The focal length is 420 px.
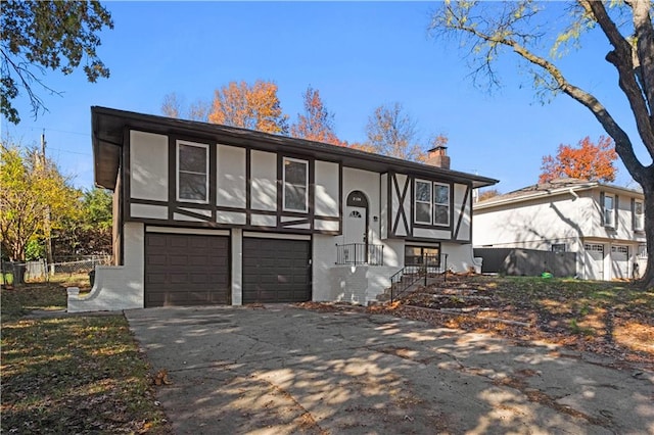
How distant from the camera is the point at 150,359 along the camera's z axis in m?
5.55

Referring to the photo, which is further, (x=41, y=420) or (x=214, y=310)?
(x=214, y=310)

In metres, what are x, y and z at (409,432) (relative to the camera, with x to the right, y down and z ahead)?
(0.67, 1.75, 3.40)

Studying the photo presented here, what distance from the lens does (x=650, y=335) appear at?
23.1 feet

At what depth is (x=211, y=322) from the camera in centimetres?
902

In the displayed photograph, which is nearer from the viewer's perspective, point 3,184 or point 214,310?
point 214,310

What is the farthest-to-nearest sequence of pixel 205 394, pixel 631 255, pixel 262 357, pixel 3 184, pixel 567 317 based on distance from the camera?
pixel 631 255 > pixel 3 184 > pixel 567 317 > pixel 262 357 > pixel 205 394

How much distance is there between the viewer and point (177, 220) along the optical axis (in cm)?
1154

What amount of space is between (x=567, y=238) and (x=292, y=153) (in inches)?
674

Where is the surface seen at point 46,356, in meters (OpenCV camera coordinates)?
(-3.64, 1.81, 5.42)

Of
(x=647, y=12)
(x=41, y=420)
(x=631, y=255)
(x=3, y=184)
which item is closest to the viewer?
(x=41, y=420)

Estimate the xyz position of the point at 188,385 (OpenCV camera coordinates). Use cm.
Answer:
(-150, 182, 452)

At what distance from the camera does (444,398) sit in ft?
13.9

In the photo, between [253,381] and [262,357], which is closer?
[253,381]

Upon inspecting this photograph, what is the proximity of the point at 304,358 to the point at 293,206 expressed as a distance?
8.12m

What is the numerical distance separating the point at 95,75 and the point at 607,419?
976 cm

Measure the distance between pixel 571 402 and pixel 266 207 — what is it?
33.1 ft

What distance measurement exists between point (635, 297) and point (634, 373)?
211 inches

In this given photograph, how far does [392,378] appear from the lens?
491 cm

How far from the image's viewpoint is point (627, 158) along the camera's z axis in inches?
459

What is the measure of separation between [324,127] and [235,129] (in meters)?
18.1

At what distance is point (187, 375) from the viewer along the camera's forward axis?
4.92 meters

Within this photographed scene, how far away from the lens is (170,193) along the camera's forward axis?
11523mm
